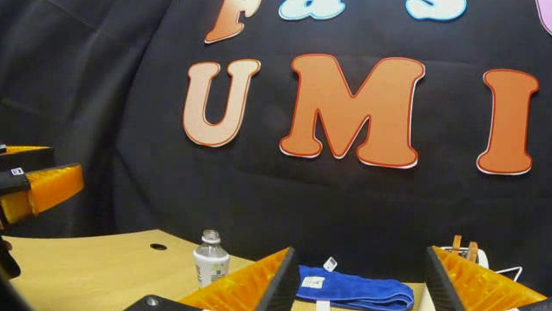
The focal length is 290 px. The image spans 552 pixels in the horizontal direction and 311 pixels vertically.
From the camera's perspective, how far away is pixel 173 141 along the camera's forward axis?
0.953 m

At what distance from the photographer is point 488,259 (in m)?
0.516

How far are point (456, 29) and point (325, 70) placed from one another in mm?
400

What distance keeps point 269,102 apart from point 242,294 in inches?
28.99

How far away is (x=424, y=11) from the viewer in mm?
617

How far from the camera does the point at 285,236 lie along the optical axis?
30.28 inches

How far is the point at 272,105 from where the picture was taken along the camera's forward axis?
2.615ft

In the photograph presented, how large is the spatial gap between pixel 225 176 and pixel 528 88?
0.898 metres

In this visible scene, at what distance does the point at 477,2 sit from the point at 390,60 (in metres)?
0.371

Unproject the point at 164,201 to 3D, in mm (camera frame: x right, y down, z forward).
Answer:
(-419, 194, 957)

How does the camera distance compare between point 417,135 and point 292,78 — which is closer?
point 417,135

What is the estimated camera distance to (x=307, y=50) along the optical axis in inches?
30.40

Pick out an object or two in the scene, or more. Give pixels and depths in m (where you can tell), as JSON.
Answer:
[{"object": "water bottle", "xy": [210, 259]}, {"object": "blue cloth", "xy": [353, 292], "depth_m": 0.572}, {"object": "toaster", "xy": [426, 305], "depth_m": 0.412}]

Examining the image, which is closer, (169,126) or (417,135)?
(417,135)

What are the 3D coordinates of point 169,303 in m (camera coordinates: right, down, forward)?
(-0.043, 0.060, 0.083)

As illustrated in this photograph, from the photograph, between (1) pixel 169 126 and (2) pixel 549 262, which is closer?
(2) pixel 549 262

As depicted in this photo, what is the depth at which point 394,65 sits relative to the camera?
0.640 metres

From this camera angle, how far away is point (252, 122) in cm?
82.0
